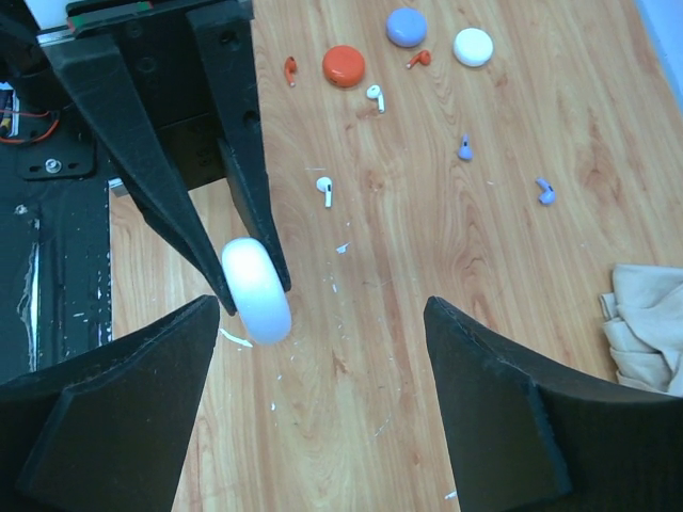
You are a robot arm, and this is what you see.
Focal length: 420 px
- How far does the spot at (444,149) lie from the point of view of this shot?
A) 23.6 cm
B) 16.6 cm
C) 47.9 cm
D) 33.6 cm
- C)
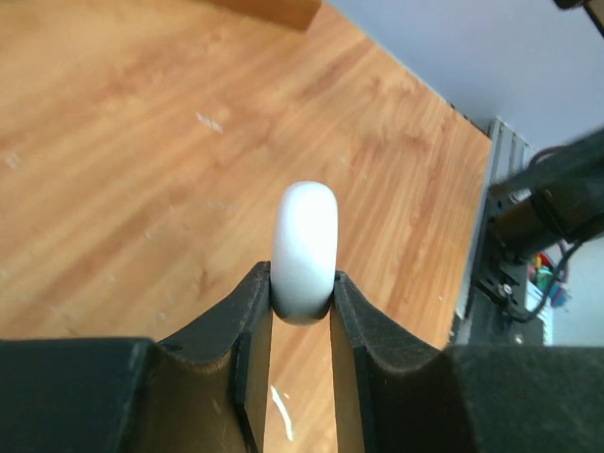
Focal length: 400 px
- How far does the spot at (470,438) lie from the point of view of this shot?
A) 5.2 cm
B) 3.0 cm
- B)
